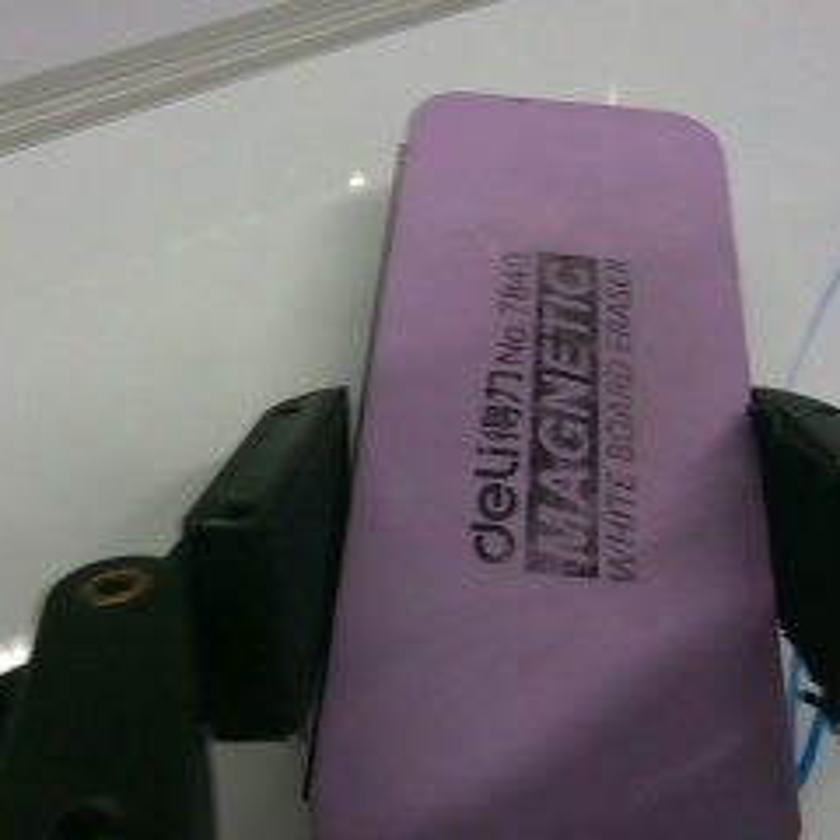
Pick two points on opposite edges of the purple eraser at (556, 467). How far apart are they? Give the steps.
True size ≈ 4.5 cm
Edges: (358, 467), (754, 467)
Apparent size = 754 - 358 = 396 px
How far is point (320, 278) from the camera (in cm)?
13.8
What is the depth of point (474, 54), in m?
0.167
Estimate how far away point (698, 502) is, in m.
0.084
